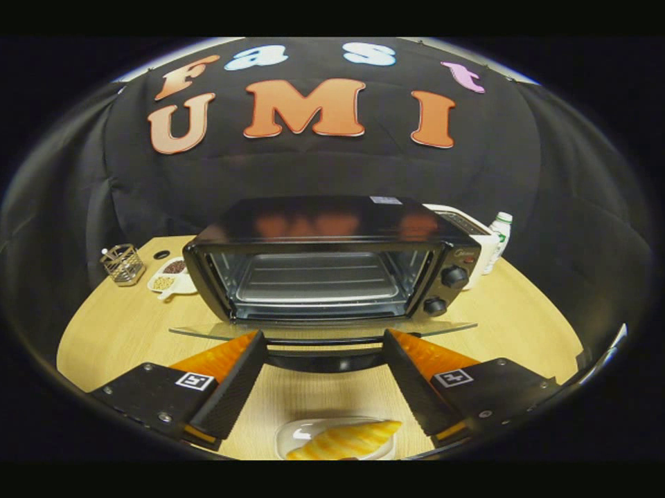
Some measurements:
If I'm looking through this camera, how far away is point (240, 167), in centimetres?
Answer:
Approximately 71 cm.
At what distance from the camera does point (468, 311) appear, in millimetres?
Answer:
Close to 427 mm.
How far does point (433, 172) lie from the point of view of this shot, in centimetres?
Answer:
Depth: 74 cm.
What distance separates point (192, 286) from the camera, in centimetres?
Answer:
Point (192, 286) sits about 44 cm away.
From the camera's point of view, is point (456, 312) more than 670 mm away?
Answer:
No
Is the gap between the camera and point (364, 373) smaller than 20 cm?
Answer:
No
